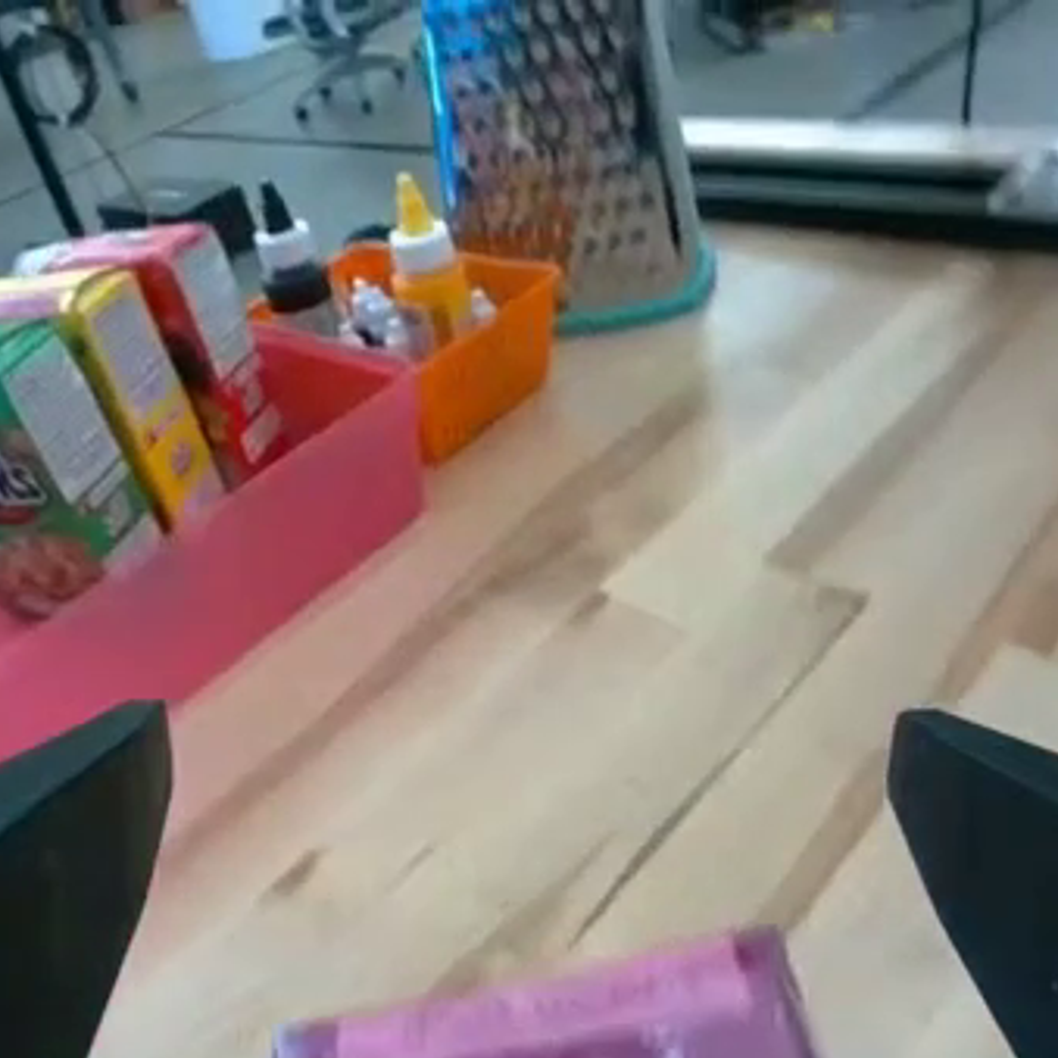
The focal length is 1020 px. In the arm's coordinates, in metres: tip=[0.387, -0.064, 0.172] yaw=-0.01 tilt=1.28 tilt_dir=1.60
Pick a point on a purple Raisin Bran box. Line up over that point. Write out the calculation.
Purple Raisin Bran box: pixel (660, 1040)
Spot straight below the gripper: (559, 976)
Error right in the picture ≈ 0.011 m
Error up in the picture ≈ -0.010 m
Picture right, in the arm's axes = (cos(yaw), sin(yaw)) = (cos(-0.01), sin(-0.01)) = (1.000, -0.010)
Picture up, in the arm's axes = (-sin(yaw), cos(yaw)) = (0.010, 1.000)
Move = error right * picture right + error up * picture up = 0.011 * (1.000, -0.010) + (-0.010) * (0.010, 1.000) = (0.011, -0.010) m
Target = tip + move = (0.387, -0.064) + (0.011, -0.010) = (0.398, -0.074) m
Length of the move = sqrt(0.011^2 + (-0.010)^2) = 0.015 m
Lined up before the move (within 0.02 m)? 0.015 < 0.02, so yes
